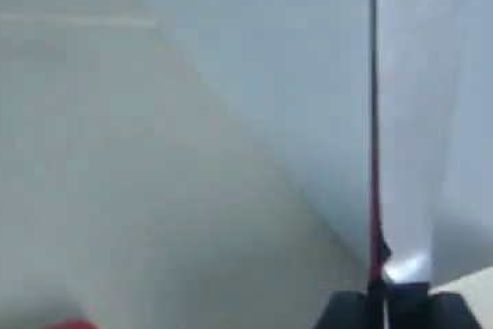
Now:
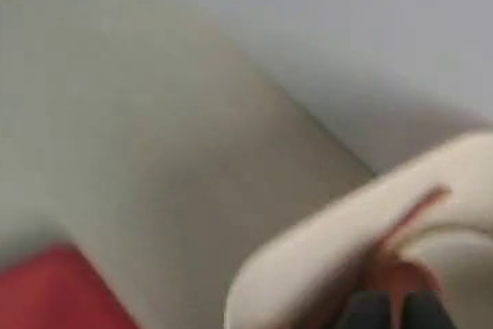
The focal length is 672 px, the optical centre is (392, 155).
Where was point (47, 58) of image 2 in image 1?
[87, 144]
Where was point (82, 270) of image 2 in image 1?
out of view
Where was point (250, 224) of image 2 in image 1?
out of view
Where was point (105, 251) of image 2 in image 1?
out of view
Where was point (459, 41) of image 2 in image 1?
out of view
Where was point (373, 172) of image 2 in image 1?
hidden
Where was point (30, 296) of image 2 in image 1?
out of view
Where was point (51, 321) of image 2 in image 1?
out of view
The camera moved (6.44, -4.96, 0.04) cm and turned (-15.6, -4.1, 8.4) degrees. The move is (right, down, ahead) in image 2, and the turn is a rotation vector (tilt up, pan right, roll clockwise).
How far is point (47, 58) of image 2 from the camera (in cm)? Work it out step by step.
Same point in image 1: (87, 144)
Lens distortion: small
Corrected for the turn = (87, 144) rotated by (15.6, 4.1, -8.4) degrees = (123, 2)
Shift in x = 123 − 47 = 76 px
Pixels from centre = 123 − 392 = -269 px
Depth = (focal length × move right − pixels from centre × move ahead) / shift = (672 × 6.44 − (-269) × 0.04) / 76 = (4327.68 − (-10.76)) / 76 = 4338.44 / 76 = 57.1 cm
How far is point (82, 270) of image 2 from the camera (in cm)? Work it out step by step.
Same point in image 1: out of view, so can't triangulate
Estimated depth ≈ 44.3 cm
